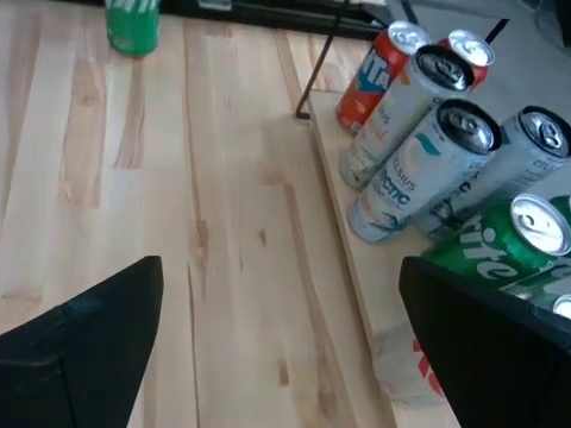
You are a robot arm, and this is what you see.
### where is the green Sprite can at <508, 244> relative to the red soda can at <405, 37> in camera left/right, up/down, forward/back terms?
Right by 1.8 inches, down by 7.9 inches, back by 3.5 inches

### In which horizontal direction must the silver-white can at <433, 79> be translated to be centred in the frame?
Left

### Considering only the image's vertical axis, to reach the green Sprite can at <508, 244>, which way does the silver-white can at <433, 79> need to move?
Down

